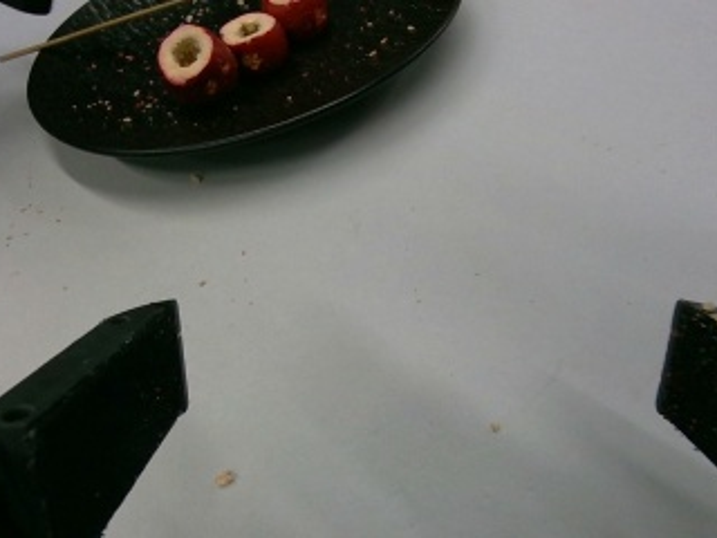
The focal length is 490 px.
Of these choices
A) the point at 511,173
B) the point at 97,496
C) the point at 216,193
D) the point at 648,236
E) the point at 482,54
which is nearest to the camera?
the point at 97,496

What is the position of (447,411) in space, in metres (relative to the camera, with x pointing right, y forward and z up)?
(0.023, 0.123, -0.036)

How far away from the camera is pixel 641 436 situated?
0.110 meters

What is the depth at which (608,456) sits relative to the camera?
10.9 centimetres

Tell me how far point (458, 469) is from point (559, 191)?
96 mm

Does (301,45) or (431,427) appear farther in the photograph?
(301,45)

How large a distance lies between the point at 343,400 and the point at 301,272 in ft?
0.155

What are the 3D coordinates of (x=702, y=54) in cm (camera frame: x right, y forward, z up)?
(13.6, 18.6, 8.5)

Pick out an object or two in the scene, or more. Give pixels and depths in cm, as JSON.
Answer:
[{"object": "black round plate", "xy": [238, 110], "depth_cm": 19.7}, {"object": "thin wooden skewer", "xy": [90, 28], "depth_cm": 26.0}]

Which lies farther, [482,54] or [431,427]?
[482,54]

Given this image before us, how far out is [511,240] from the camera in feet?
0.494

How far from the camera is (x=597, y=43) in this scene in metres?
0.203

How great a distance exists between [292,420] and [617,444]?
0.080 m

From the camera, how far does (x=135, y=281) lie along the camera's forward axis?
171 mm

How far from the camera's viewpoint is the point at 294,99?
0.629 ft

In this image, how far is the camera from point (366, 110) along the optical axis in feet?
0.675

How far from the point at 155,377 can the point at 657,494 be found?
10.5 centimetres

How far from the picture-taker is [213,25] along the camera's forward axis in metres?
0.256
